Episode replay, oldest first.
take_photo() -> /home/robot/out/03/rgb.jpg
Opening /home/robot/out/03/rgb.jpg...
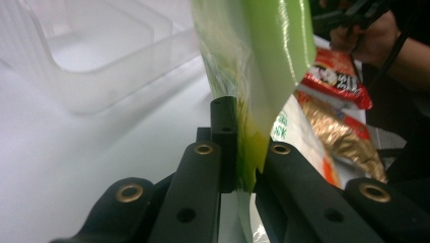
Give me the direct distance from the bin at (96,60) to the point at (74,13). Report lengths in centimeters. 6 centimeters
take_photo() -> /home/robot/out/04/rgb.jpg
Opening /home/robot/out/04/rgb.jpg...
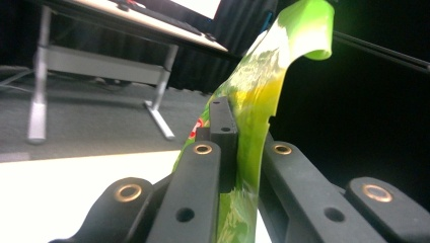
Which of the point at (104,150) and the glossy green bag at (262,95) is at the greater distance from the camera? The point at (104,150)
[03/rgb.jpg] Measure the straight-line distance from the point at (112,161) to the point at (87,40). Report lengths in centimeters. 17 centimeters
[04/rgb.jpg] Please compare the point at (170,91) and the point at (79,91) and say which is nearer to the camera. The point at (79,91)
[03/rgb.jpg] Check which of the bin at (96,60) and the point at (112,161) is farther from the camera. The bin at (96,60)
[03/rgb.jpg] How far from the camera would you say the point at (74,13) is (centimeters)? 24 centimeters
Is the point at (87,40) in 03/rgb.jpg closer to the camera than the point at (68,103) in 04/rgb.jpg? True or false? True
